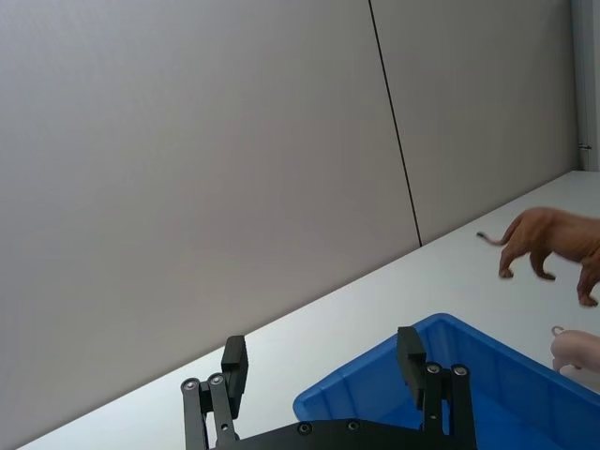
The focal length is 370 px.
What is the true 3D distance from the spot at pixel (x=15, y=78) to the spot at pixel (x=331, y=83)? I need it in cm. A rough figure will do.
39 centimetres
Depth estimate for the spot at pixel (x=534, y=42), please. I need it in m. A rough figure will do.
0.68 metres
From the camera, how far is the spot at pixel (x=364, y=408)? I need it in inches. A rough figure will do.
13 inches
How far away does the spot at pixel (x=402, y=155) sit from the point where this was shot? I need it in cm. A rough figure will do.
62 centimetres
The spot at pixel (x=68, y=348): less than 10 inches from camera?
no
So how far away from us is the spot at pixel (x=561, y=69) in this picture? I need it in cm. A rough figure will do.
72 centimetres
